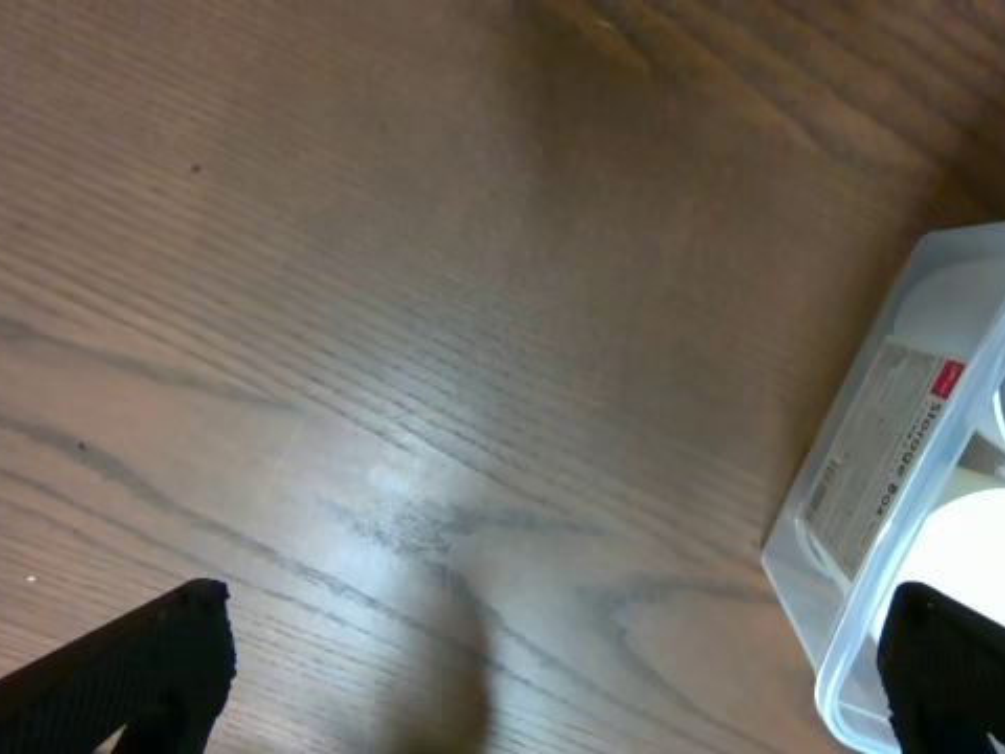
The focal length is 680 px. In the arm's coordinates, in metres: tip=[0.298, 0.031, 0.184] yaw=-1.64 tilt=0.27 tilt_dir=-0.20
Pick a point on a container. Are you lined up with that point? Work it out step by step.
Container: pixel (911, 405)
Spot straight below the gripper: (528, 372)
Gap right in the image: about 0.125 m
Gap up in the image: about 0.003 m
Image right, in the arm's axes = (cos(yaw), sin(yaw)) = (cos(-1.64), sin(-1.64)) = (-0.069, -0.998)
Image up, in the arm's axes = (-sin(yaw), cos(yaw)) = (0.998, -0.069)
Move = gap right * image right + gap up * image up = 0.125 * (-0.069, -0.998) + 0.003 * (0.998, -0.069) = (-0.006, -0.125) m
Goal = tip + move = (0.298, 0.031) + (-0.006, -0.125) = (0.292, -0.094) m
Distance to move = sqrt((-0.006)^2 + (-0.125)^2) = 0.125 m
Lined up (within 0.02 m)? 0.125 >= 0.02, so no
